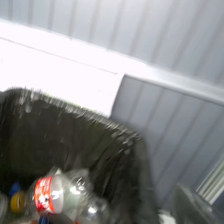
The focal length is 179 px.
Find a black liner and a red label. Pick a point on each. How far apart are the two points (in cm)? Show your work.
Black liner: at (34, 141), depth ≈ 42.4 cm
Red label: at (55, 195), depth ≈ 31.9 cm
Offset in the image plane ≈ 9.2 cm
Depth offset = 42.4 − 31.9 = 10.5 cm
Distance = √(offset in the image plane² + depth offset²) = √(9.2² + 10.5²) = 14.0 cm
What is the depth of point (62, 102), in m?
0.385
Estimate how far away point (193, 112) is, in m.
0.499
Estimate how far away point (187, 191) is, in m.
0.085
